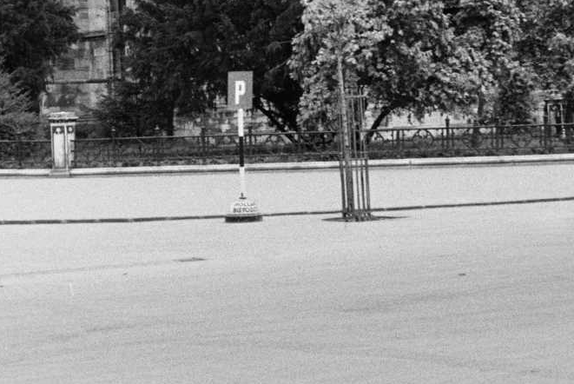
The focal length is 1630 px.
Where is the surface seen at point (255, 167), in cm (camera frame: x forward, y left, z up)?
(3036, 58, 46)

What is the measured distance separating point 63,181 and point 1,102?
16.0ft

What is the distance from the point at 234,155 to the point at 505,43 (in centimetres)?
597

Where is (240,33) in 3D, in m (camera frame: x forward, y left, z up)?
(34.09, 0.97, 3.33)

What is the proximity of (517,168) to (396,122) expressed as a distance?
8.27 meters

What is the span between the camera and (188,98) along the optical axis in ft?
112

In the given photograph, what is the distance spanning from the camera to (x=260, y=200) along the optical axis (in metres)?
24.4

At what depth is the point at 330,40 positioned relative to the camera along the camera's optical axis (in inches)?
1191

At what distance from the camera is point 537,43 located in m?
33.2

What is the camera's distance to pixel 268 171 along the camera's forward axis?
30.5 meters

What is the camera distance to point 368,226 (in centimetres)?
1994

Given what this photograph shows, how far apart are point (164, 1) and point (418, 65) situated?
21.1ft

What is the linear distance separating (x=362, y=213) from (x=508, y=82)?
1306 cm

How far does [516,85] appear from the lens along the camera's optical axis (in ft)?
109

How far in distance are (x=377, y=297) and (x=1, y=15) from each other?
26.0 metres

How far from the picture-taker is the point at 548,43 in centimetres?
3296

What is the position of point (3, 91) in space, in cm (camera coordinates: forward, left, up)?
(3535, 618, 218)

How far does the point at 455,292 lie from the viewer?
42.7 feet
